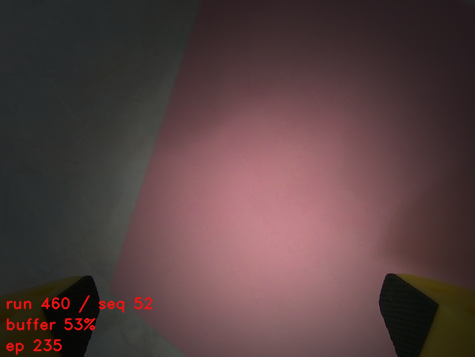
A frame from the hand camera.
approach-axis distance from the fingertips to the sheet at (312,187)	2.9 centimeters
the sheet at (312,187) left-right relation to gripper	Right
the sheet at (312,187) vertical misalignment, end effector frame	2.2 centimeters up
